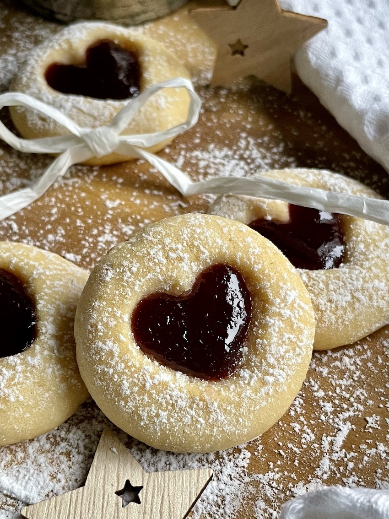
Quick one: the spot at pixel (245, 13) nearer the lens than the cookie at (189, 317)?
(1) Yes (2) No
2
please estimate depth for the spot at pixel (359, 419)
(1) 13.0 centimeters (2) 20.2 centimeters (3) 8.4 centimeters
2
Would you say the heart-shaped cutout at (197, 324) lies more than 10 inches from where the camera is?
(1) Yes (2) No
2
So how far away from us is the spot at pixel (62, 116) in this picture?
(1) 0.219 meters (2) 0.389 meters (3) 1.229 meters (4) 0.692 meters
1
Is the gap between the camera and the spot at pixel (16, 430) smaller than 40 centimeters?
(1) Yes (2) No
1
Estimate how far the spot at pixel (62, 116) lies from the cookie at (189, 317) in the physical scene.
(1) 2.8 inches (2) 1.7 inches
1
